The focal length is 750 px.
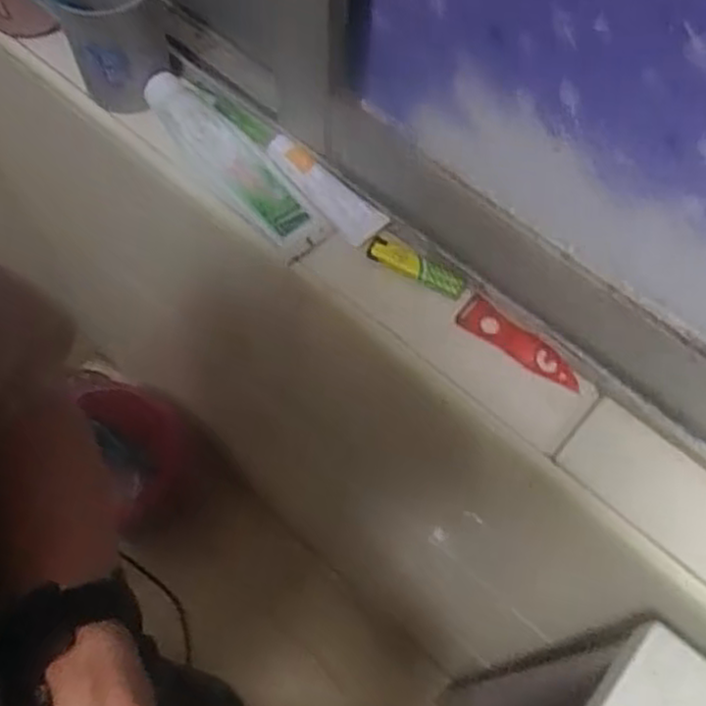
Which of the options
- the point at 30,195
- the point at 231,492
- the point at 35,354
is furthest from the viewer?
the point at 231,492

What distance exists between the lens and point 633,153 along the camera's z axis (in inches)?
16.25

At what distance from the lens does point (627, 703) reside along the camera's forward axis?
465 millimetres

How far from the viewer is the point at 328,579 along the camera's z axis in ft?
4.21

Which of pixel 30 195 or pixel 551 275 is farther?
pixel 30 195

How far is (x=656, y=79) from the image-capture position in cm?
37.4

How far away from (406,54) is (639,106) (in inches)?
6.15

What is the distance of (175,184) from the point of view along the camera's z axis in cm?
62.0

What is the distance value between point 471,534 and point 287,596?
0.59 meters

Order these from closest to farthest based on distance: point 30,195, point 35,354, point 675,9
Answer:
1. point 675,9
2. point 35,354
3. point 30,195

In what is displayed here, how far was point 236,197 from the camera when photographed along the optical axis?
59.3cm

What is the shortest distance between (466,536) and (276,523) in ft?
1.85

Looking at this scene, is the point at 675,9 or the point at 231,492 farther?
the point at 231,492

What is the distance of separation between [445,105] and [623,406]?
247mm

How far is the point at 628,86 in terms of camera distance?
15.23 inches

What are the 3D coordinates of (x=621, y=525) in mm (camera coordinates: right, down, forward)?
(185, 118, 515)

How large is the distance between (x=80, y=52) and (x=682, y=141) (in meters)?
0.44

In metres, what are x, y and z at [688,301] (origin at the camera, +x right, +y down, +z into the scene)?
(0.205, -0.031, 0.457)

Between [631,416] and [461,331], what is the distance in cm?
13.7

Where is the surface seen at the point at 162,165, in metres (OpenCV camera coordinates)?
(-0.156, -0.154, 0.618)

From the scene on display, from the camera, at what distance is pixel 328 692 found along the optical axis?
123.9 centimetres

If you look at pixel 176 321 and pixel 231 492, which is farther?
pixel 231 492

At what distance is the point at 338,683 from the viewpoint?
4.093 ft
